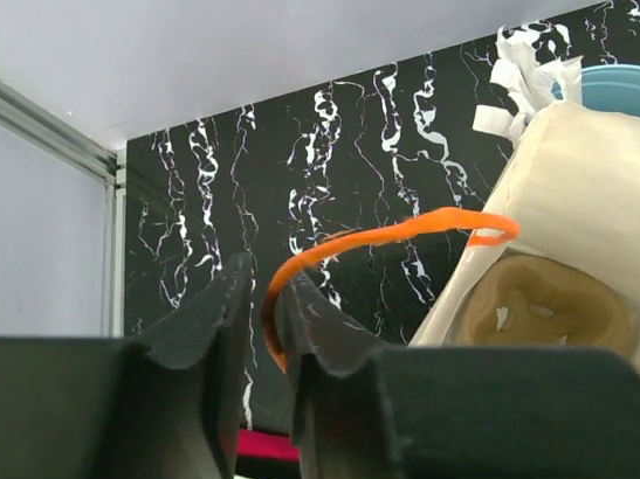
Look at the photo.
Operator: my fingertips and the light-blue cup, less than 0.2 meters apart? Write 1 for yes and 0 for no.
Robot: 0
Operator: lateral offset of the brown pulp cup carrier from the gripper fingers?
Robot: 0.216 meters right.
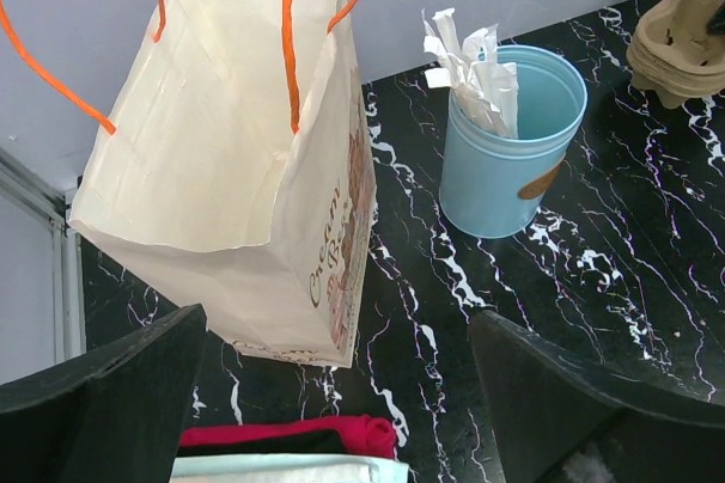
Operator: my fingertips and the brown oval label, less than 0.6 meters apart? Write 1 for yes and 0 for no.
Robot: 1
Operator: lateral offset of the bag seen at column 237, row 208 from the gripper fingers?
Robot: 0.101 meters left.
